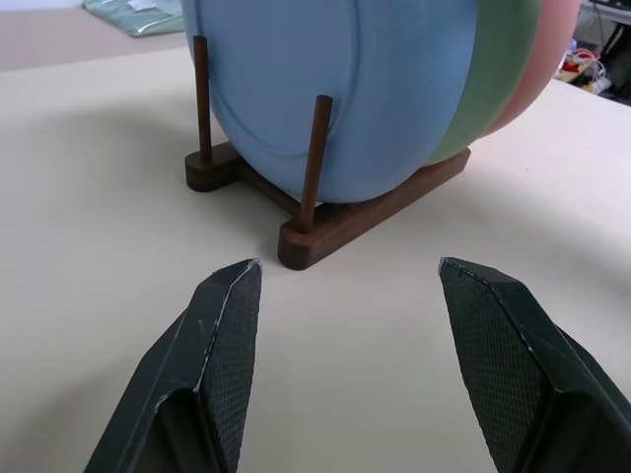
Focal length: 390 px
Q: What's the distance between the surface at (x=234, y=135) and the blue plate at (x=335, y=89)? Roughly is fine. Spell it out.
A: nine centimetres
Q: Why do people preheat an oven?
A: So food cooks evenly
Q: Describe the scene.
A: Several round, pastel-coloured pieces, likely plates, stand upright in a dark wooden rack on a pale tabletop. The nearest is blue, with green and pink ones behind it. Two dark gripper fingers reach in from the bottom of the view, and some clutter shows at the top corners.
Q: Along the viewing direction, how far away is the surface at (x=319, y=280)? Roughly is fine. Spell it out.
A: twenty-three centimetres
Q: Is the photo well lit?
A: Yes, the scene is bright with soft shadows on the table.
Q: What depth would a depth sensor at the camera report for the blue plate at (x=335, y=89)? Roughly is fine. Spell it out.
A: seventeen centimetres
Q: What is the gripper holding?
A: Nothing; its two fingers are open and empty.
